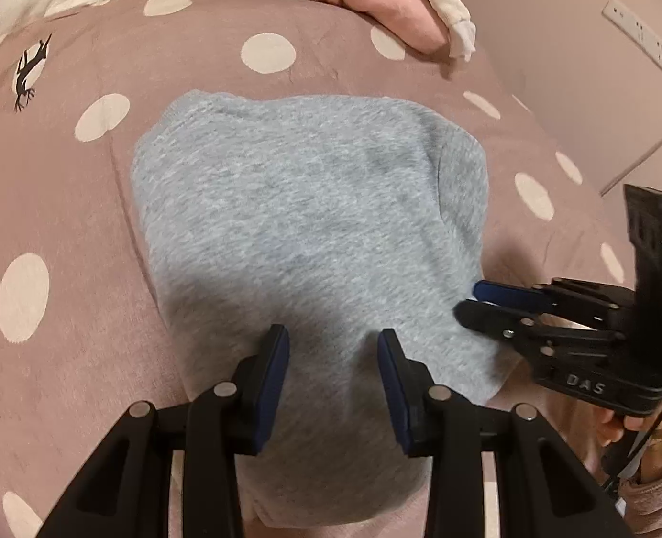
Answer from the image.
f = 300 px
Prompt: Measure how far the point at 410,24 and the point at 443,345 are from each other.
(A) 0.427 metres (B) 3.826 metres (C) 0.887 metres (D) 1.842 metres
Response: A

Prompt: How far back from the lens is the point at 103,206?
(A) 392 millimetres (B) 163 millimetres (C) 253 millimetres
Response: B

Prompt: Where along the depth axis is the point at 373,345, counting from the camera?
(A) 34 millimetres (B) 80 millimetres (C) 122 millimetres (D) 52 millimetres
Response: C

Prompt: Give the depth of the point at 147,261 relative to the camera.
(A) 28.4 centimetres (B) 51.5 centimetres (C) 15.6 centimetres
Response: C

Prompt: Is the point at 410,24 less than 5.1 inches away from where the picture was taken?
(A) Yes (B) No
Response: B

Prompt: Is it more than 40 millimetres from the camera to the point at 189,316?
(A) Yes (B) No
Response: A

